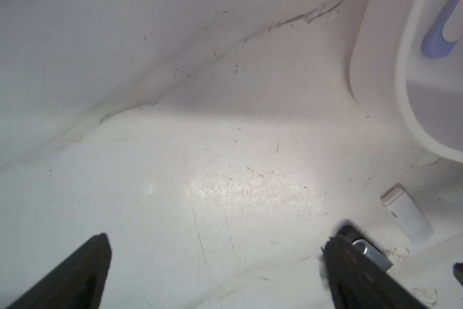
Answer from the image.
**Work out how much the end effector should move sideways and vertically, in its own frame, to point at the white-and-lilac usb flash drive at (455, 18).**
Right: 17.1cm; up: 7.7cm.

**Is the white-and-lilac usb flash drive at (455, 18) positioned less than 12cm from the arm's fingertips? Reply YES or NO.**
NO.

